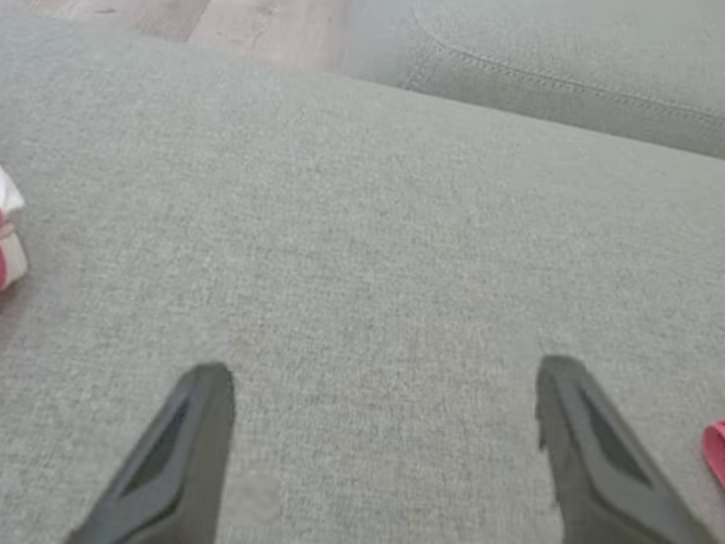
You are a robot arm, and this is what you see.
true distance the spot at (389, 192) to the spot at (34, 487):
19.1 centimeters
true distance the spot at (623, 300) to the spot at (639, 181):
12.4 centimeters
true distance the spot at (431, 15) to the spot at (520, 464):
54.2 centimeters
